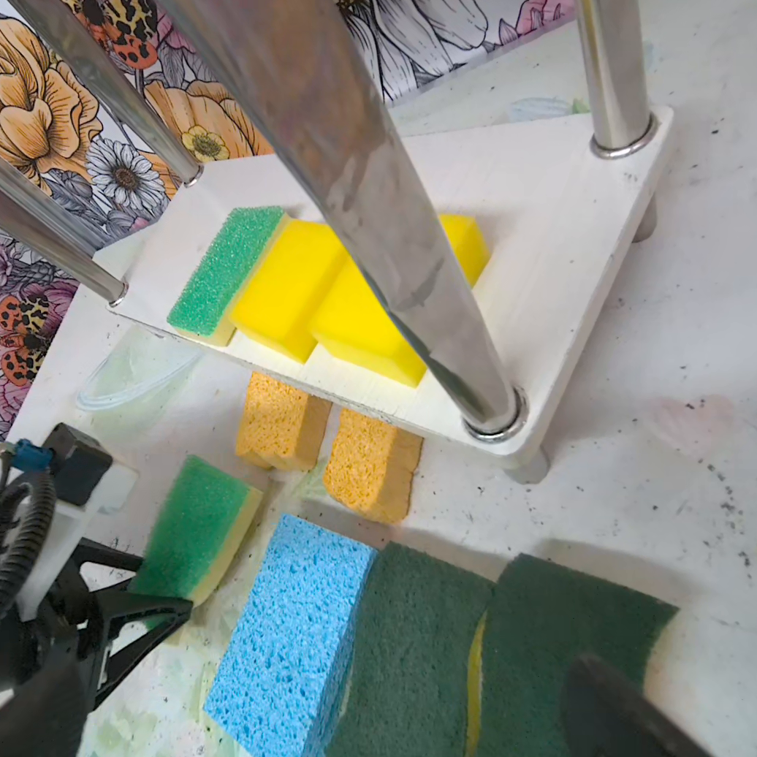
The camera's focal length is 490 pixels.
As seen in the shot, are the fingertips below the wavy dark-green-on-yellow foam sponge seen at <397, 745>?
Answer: No.
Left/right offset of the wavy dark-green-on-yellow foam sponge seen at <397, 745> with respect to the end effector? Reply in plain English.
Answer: My estimate is 0.038 m to the right.
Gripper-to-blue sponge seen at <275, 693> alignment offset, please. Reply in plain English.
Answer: 0.024 m to the left and 0.171 m down, then it's aligned.
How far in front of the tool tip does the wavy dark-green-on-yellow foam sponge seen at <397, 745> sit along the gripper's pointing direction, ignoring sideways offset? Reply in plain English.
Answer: 0.080 m.
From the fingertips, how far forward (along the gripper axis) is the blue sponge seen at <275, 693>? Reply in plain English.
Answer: The blue sponge seen at <275, 693>: 0.117 m.
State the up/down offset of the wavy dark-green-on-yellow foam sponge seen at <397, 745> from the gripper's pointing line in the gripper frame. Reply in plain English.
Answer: The wavy dark-green-on-yellow foam sponge seen at <397, 745> is 0.154 m down.
